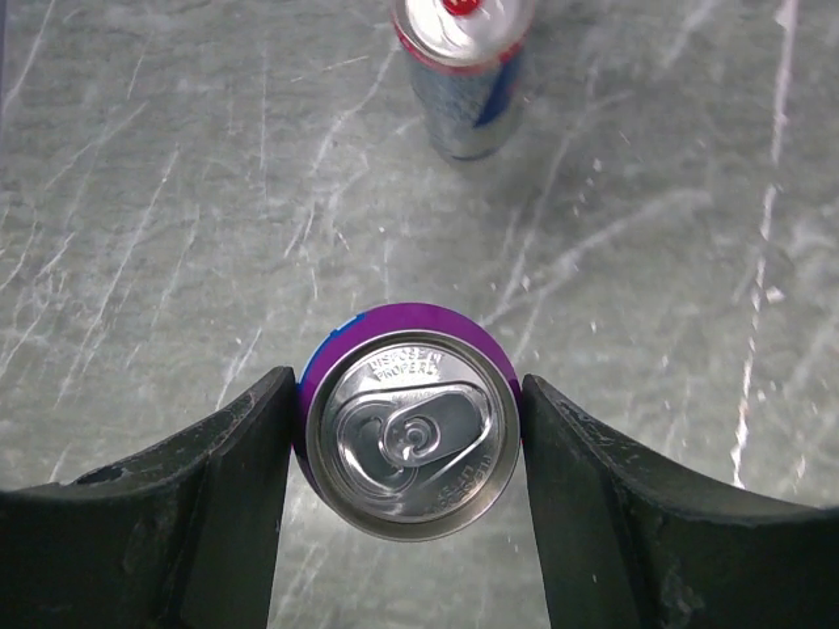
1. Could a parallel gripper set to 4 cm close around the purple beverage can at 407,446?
No.
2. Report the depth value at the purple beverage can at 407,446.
Approximately 12.8 cm.
